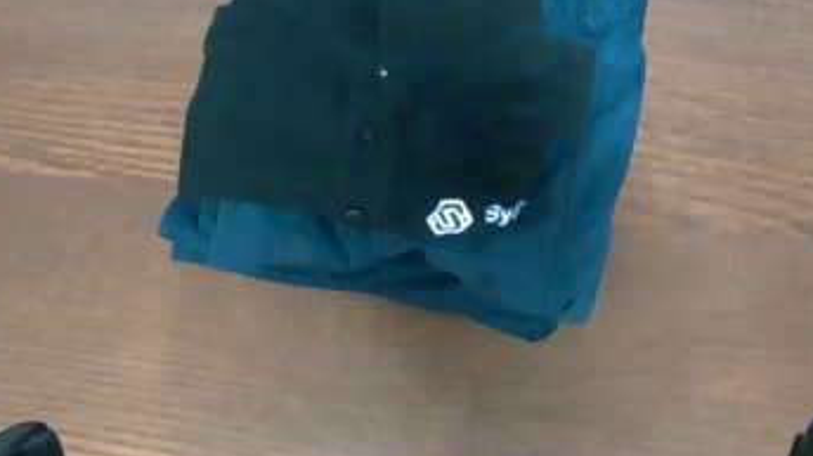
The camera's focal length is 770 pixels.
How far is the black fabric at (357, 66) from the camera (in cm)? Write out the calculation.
Real size ≈ 21.9 cm
Edge pixels: (206, 44), (587, 100)
Size in pixels = sqrt((587 - 206)^2 + (100 - 44)^2) = 385 px
Distance = focal length * real size / size in pixels = 770 * 21.9 / 385 = 43.8 cm
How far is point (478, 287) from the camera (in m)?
0.426
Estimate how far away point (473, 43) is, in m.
0.439
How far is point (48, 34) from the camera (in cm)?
57.3
